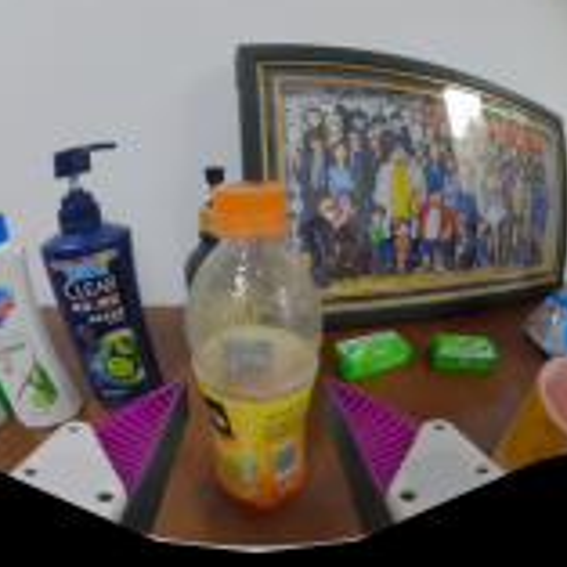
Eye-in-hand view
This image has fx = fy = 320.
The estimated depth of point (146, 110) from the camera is 34.7 centimetres.
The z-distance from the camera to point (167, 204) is 40.5 centimetres.
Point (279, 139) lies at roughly 33.2 centimetres from the camera.
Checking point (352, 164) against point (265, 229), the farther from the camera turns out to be point (352, 164).
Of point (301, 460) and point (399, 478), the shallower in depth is point (399, 478).
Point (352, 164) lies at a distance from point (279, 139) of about 9.2 centimetres.
